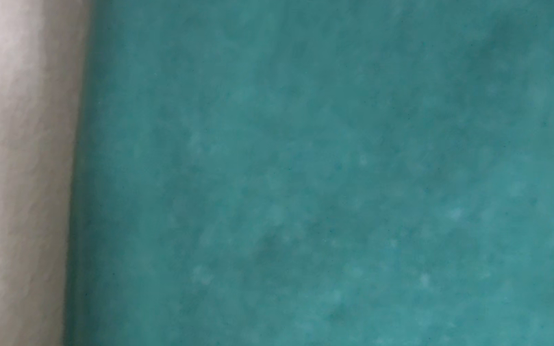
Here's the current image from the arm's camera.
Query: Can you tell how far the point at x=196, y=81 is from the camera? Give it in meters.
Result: 0.075 m
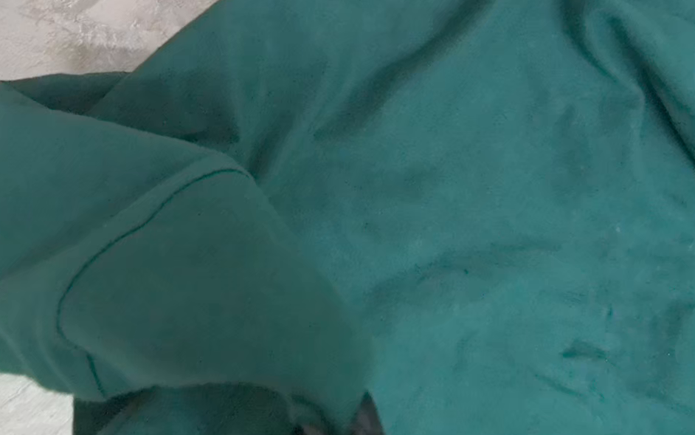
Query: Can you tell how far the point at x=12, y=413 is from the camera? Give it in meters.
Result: 0.219 m
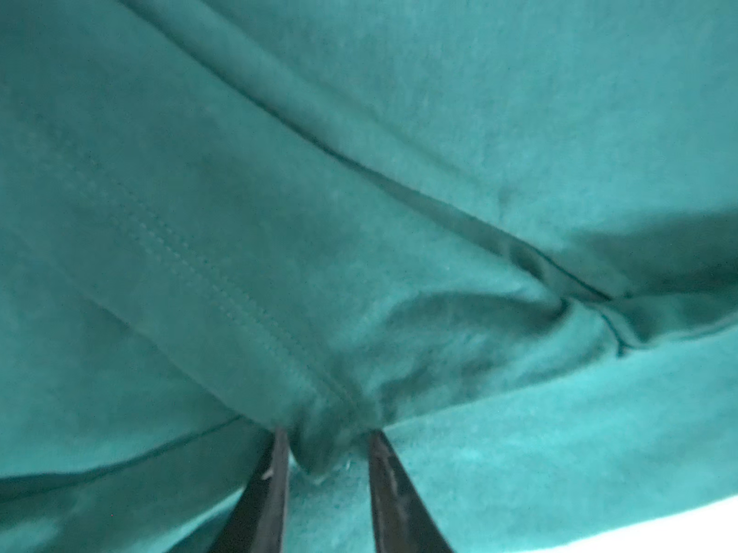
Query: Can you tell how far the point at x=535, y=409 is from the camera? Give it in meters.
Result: 0.114 m
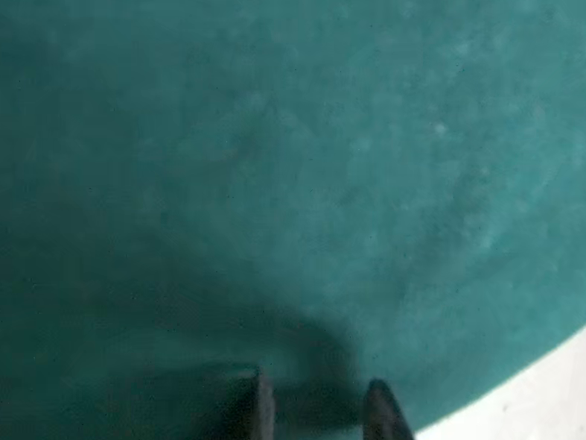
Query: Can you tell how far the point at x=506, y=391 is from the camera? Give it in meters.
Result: 0.147 m
